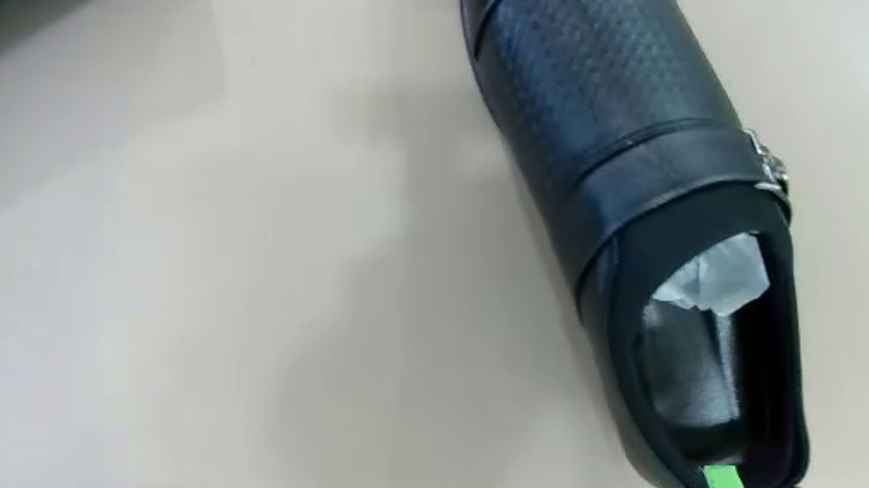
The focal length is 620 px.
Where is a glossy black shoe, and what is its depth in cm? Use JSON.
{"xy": [662, 201], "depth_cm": 17.4}
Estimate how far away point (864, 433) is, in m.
0.321
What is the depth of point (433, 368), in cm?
26.4
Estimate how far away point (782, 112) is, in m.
0.265
